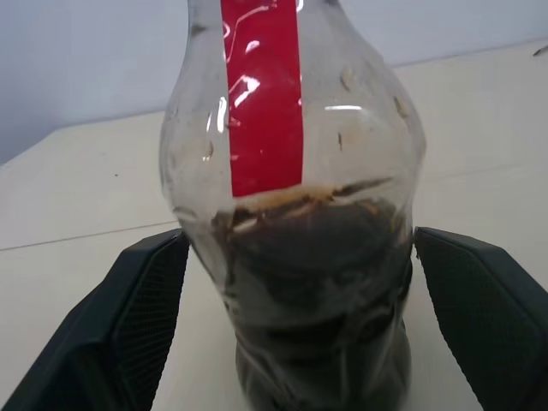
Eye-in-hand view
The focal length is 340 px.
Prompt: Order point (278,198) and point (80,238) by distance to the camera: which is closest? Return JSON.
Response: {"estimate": "point (278,198)"}

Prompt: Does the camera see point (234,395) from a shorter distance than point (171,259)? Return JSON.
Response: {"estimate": false}

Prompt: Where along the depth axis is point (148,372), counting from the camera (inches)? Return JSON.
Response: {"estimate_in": 2.7}

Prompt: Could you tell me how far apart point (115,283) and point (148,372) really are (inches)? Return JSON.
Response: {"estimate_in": 0.8}

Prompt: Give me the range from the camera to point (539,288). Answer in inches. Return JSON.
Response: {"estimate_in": 2.5}

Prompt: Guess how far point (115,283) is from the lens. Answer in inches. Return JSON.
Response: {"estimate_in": 2.6}

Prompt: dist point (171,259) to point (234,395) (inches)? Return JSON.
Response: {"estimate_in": 2.1}

